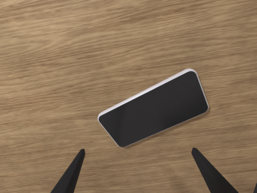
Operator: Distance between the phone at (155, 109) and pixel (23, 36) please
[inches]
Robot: Estimated: 7.7in.
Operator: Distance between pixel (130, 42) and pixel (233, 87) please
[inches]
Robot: Estimated: 6.3in.
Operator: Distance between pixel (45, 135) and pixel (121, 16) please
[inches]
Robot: Estimated: 8.7in.
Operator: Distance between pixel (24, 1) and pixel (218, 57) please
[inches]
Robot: Estimated: 9.5in.
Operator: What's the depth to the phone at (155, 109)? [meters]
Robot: It's about 0.205m away.
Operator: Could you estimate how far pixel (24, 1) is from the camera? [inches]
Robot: It's roughly 6.1in from the lens.
